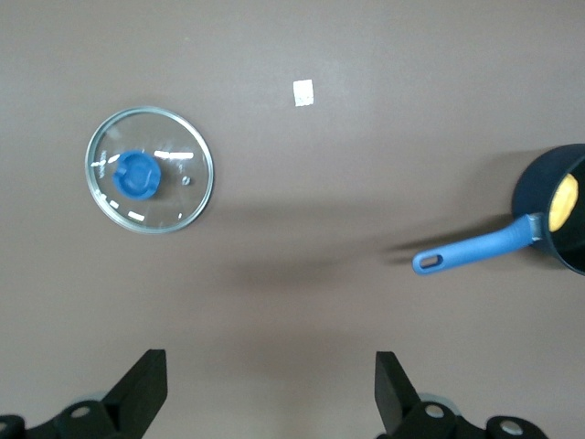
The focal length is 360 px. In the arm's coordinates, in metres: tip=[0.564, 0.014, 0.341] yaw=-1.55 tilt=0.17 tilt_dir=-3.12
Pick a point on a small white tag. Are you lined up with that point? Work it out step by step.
Small white tag: pixel (302, 87)
Going straight down, the gripper lands at: (287, 204)
Gap right in the picture ≈ 0.023 m
Gap up in the picture ≈ 0.156 m
Picture right, in the arm's axes = (cos(yaw), sin(yaw)) = (cos(-1.55), sin(-1.55)) = (0.021, -1.000)
Picture up, in the arm's axes = (-sin(yaw), cos(yaw)) = (1.000, 0.021)
Move = gap right * picture right + gap up * picture up = 0.023 * (0.021, -1.000) + 0.156 * (1.000, 0.021) = (0.156, -0.020) m
Goal = tip + move = (0.564, 0.014) + (0.156, -0.020) = (0.720, -0.006) m
Distance to move = sqrt(0.156^2 + (-0.020)^2) = 0.157 m
Lined up (within 0.02 m)? 0.157 >= 0.02, so no
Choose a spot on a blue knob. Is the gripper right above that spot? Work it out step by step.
Blue knob: pixel (137, 176)
Going straight down, the gripper lands at: (287, 204)
Gap right in the picture ≈ -0.186 m
Gap up in the picture ≈ 0.051 m
Picture right, in the arm's axes = (cos(yaw), sin(yaw)) = (cos(-1.55), sin(-1.55)) = (0.021, -1.000)
Picture up, in the arm's axes = (-sin(yaw), cos(yaw)) = (1.000, 0.021)
Move = gap right * picture right + gap up * picture up = -0.186 * (0.021, -1.000) + 0.051 * (1.000, 0.021) = (0.047, 0.187) m
Goal = tip + move = (0.564, 0.014) + (0.047, 0.187) = (0.611, 0.201) m
Distance to move = sqrt(0.047^2 + 0.187^2) = 0.193 m
Lined up (within 0.02 m)? 0.193 >= 0.02, so no
